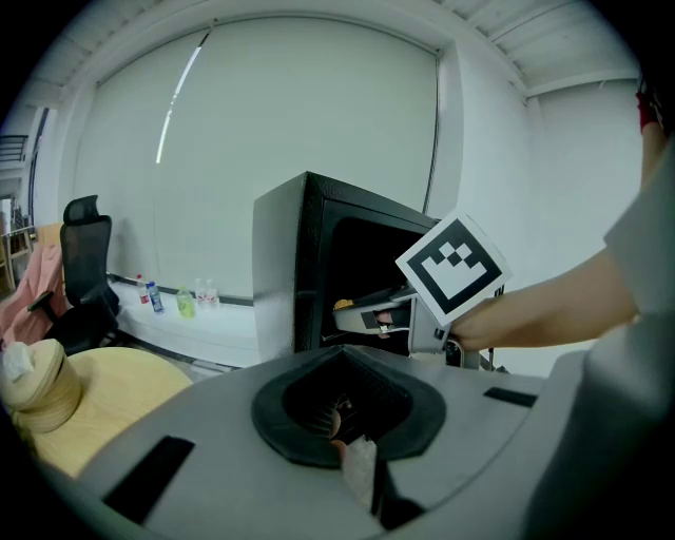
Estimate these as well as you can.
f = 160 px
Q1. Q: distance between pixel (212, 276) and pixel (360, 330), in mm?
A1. Around 1057 mm.

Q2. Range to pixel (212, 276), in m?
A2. 0.848 m or so.

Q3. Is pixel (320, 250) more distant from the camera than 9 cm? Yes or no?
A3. Yes

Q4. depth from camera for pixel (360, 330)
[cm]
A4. Somewhere near 17.3 cm.

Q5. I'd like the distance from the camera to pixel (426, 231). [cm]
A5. Estimated at 26.6 cm.

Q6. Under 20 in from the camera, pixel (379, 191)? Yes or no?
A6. No

